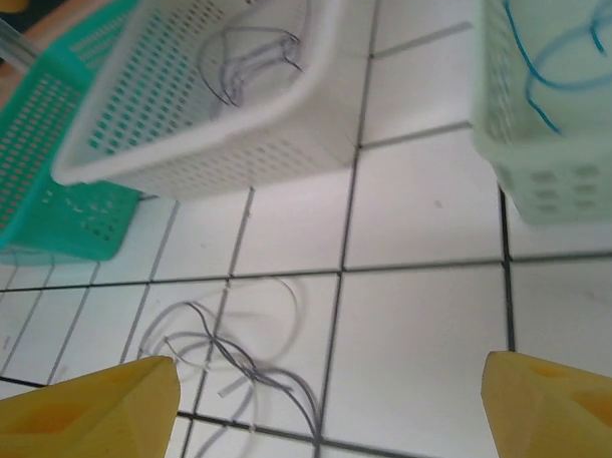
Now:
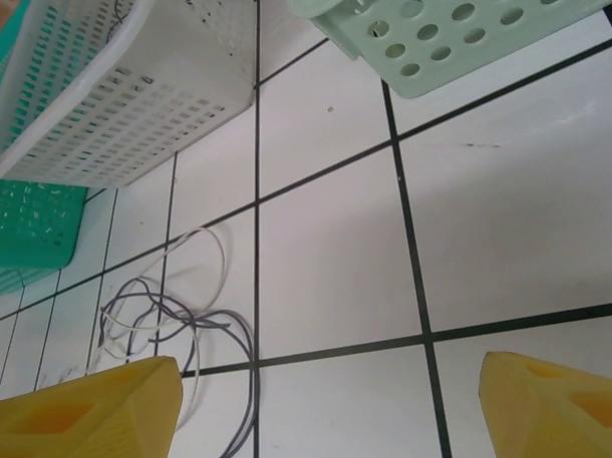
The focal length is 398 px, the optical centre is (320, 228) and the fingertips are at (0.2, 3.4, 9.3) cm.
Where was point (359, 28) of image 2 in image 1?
[525, 173]
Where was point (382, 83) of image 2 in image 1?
[500, 196]
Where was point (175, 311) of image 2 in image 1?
[230, 352]
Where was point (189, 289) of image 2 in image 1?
[249, 335]
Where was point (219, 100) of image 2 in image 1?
[321, 159]
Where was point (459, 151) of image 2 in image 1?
[579, 299]
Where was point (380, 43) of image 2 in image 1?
[536, 185]
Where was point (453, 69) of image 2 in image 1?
[587, 215]
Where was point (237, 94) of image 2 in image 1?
[340, 156]
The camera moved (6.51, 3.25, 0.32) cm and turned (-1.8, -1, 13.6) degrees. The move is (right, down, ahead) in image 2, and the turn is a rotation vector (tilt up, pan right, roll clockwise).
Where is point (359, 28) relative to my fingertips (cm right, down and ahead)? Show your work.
In image 1: (525, 173)
Lens distortion: small
With the camera's turn undone = (525, 173) rotated by (1.8, 1, -13.6) degrees = (515, 111)
Parallax in x = 515 - 359 = 156 px
Pixels from centre = 515 - 320 = 195 px
Depth = (focal length × move right - pixels from centre × move ahead) / parallax = (398 × 6.51 - 195 × 0.32) / 156 = (2590.98 - 62.4) / 156 = 2528.58 / 156 = 16.2 cm
Right of the camera = (x - centre x) × depth / focal length = (359 - 320) × 16.2 / 398 = 1.6 cm
Down from the camera = (y - centre y) × depth / focal length = (28 - 228) × 16.2 / 398 = -8.1 cm
From the fingertips = (right, down, depth) - fingertips = (1.6, -8.1, 16.2) - (0.2, 3.4, 9.3) = (1.4, -11.5, 6.9) cm
Between the fingers? no
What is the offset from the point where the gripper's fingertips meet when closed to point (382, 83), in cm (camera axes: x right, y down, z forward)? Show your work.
In image 1: (500, 196)
Lens distortion: small
With the camera's turn undone = (500, 196) rotated by (1.8, 1, -13.6) degrees = (495, 140)
Parallax in x = 495 - 382 = 113 px
Pixels from centre = 495 - 320 = 175 px
Depth = (focal length × move right - pixels from centre × move ahead) / parallax = (398 × 6.51 - 175 × 0.32) / 113 = (2590.98 - 56) / 113 = 2534.98 / 113 = 22.4 cm
Right of the camera = (x - centre x) × depth / focal length = (382 - 320) × 22.4 / 398 = 3.5 cm
Down from the camera = (y - centre y) × depth / focal length = (83 - 228) × 22.4 / 398 = -8.2 cm
From the fingertips = (right, down, depth) - fingertips = (3.5, -8.2, 22.4) - (0.2, 3.4, 9.3) = (3.3, -11.6, 13.1) cm
Between the fingers? no
